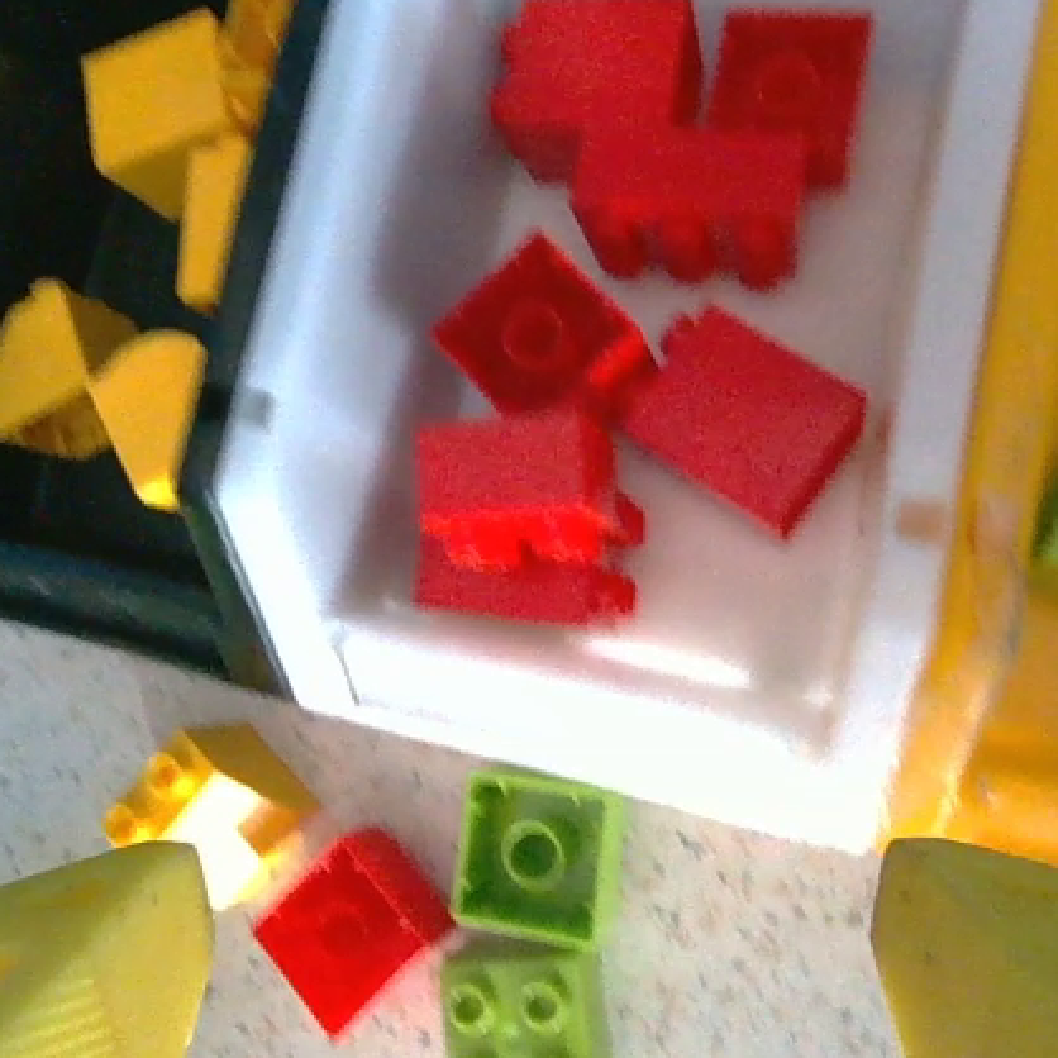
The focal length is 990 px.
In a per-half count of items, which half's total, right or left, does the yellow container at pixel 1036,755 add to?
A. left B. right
B. right
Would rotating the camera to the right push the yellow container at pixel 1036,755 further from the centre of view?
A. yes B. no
B. no
